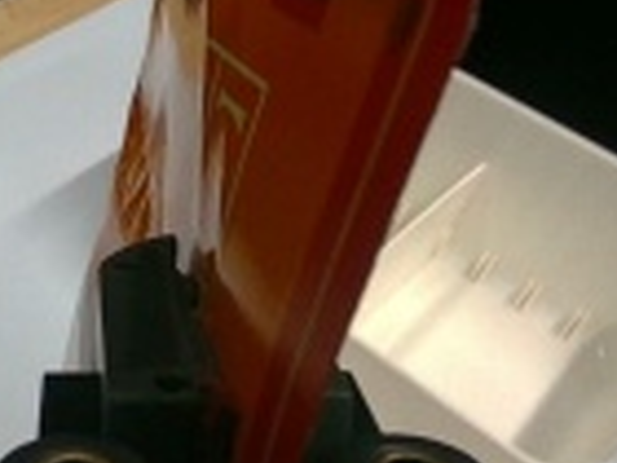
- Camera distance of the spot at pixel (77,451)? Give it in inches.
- 2.9 inches.
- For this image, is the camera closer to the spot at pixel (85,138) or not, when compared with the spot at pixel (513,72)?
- Yes.
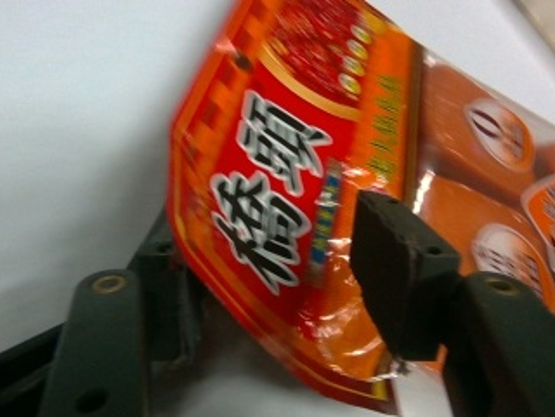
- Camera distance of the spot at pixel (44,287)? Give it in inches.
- 3.5 inches.
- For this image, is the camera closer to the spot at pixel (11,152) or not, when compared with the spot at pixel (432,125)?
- Yes.
